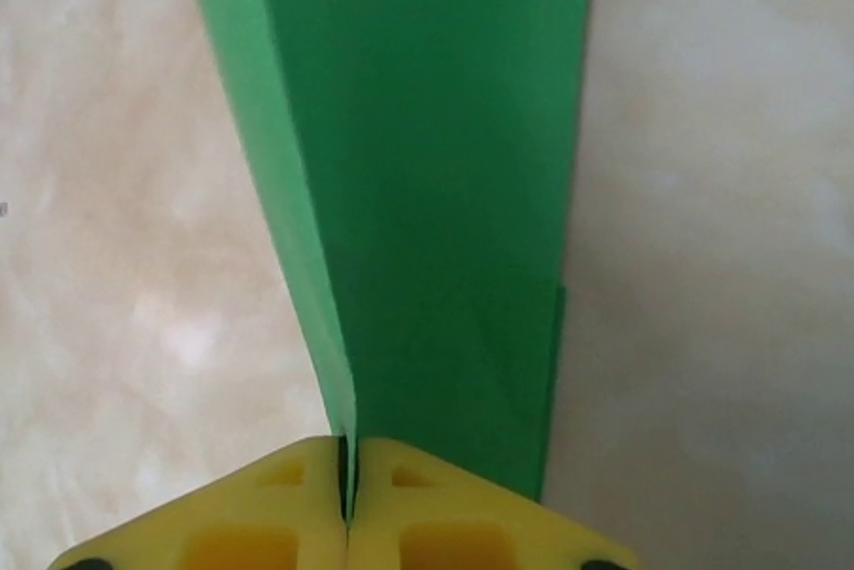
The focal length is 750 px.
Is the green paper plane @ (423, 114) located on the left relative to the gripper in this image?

no

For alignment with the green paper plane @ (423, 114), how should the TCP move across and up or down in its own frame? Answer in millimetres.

right: 11 millimetres / up: 36 millimetres

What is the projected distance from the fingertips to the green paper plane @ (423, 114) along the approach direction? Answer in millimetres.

about 33 millimetres

